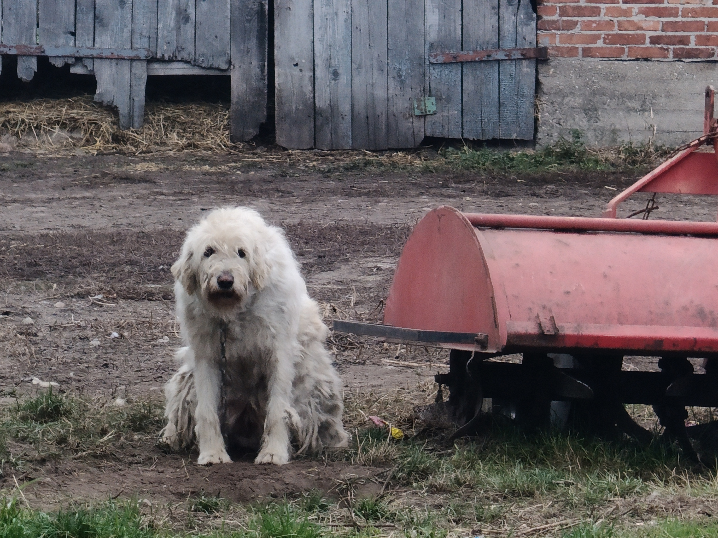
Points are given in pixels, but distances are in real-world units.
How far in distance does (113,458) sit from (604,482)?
227 centimetres

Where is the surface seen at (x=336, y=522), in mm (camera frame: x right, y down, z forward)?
(-79, 907, 6492)

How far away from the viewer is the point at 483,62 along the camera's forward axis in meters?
21.9

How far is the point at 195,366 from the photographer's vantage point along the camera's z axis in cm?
839

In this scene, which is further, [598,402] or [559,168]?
[559,168]

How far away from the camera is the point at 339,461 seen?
8.20m

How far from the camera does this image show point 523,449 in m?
7.84

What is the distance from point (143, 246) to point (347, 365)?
4.51 meters

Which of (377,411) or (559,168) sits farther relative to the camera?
(559,168)

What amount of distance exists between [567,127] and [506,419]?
13.3 metres

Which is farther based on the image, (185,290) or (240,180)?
(240,180)

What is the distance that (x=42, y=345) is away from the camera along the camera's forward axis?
11.6m

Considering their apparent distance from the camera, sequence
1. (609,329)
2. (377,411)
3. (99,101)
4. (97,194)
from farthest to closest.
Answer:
(99,101), (97,194), (377,411), (609,329)

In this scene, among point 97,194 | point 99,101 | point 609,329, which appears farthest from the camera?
point 99,101

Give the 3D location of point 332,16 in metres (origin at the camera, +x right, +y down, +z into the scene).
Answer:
(-0.33, -3.07, 22.05)

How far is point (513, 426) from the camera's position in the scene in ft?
27.4

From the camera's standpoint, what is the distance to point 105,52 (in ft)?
71.8

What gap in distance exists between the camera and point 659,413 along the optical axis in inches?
328

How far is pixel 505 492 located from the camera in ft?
22.9

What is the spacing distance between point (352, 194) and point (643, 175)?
3268 millimetres

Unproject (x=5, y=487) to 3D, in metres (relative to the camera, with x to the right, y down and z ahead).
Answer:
(-1.39, 0.86, 7.12)

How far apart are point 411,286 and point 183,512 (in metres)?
2.44

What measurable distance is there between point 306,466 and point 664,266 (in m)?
1.80
